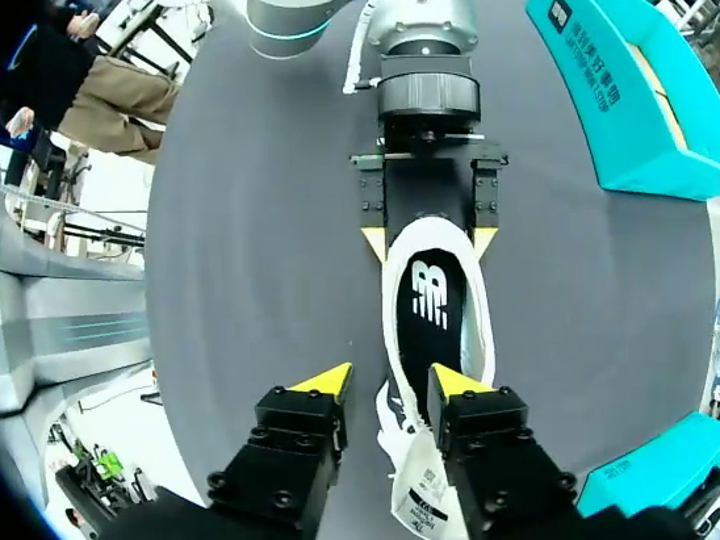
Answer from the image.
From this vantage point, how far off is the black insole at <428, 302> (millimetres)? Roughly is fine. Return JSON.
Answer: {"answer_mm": 228}
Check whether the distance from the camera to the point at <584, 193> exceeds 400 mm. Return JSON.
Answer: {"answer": false}
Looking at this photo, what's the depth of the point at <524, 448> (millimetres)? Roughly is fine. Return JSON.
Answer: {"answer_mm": 59}
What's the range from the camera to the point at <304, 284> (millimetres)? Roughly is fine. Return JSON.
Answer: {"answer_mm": 291}
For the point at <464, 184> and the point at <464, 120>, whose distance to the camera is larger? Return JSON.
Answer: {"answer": "point at <464, 184>"}
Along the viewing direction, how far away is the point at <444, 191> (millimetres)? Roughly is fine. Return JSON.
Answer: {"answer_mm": 266}
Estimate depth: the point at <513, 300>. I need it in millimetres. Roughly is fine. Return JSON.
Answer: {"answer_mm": 248}
